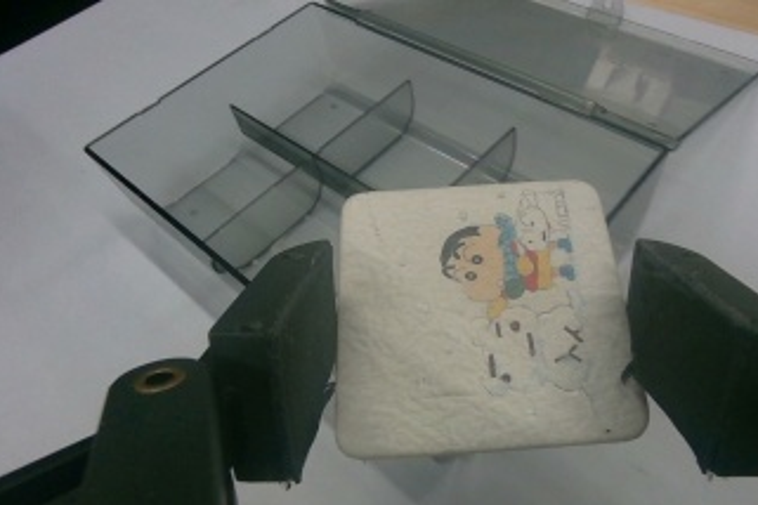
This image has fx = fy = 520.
**Question:** In a nearest-first ordering of the small square white card at (485, 336) and the lid at (631, 76) by distance from the camera, would placing the lid at (631, 76) second be wrong or correct?
**Answer:** correct

**Question:** If the image is rotated 180 degrees, which side of the lid at (631, 76) does the small square white card at (485, 336) end up on: right or left?
**Answer:** right

**Question:** If the wrist camera were aimed at the small square white card at (485, 336), which way should it pan to aim at the lid at (631, 76), left or right?
**Answer:** right

**Question:** Would the small square white card at (485, 336) lead if the lid at (631, 76) and the small square white card at (485, 336) got reeled in toward the camera together?
**Answer:** yes

